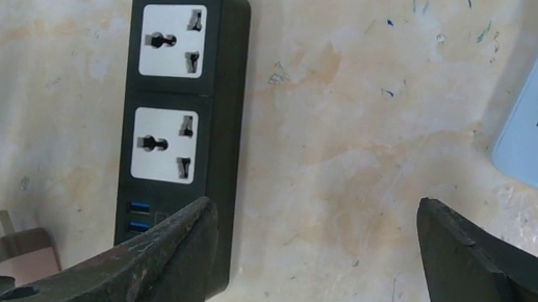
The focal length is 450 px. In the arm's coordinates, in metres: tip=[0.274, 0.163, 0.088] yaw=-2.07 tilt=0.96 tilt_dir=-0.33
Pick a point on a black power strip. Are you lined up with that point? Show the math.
Black power strip: at (189, 27)
Where the gripper would land, going straight down: (359, 197)
Error right in the image ≈ -0.075 m
Error up in the image ≈ 0.079 m
Image right, in the arm's axes = (cos(yaw), sin(yaw)) = (cos(-2.07), sin(-2.07)) = (-0.479, -0.878)
Image up, in the arm's axes = (-sin(yaw), cos(yaw)) = (0.878, -0.479)
Move = error right * image right + error up * image up = -0.075 * (-0.479, -0.878) + 0.079 * (0.878, -0.479) = (0.105, 0.028) m
Goal = tip + move = (0.274, 0.163) + (0.105, 0.028) = (0.379, 0.191) m
Length of the move = sqrt(0.105^2 + 0.028^2) = 0.109 m
Lined up (within 0.02 m)? 0.109 >= 0.02, so no
